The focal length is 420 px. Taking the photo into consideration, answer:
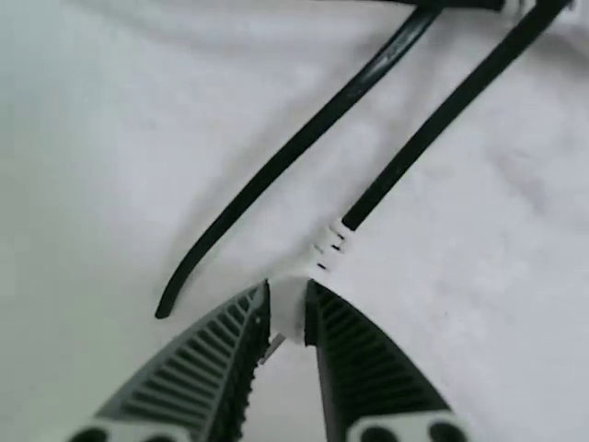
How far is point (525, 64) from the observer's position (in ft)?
0.334

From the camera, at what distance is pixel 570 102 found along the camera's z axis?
0.102 m

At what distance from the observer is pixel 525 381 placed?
0.468 ft

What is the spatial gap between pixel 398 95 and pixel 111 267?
0.108 meters

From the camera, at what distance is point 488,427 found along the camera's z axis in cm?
15.2

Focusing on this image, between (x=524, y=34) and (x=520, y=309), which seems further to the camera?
(x=520, y=309)

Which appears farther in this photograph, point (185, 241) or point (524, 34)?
point (185, 241)

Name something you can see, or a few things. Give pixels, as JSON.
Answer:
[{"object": "white plug", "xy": [296, 273]}]

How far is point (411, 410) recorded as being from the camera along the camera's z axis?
0.271 ft

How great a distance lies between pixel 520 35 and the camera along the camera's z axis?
93 millimetres

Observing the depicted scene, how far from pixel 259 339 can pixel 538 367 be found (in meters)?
0.097

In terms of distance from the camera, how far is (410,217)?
0.126m

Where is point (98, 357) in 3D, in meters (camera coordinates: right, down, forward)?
(-0.073, 0.055, 0.162)

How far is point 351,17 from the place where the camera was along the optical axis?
0.105 metres

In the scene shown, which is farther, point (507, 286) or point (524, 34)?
point (507, 286)

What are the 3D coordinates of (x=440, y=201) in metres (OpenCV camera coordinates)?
(0.045, -0.004, 0.123)

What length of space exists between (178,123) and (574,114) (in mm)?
105

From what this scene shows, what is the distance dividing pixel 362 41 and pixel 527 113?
0.046 metres
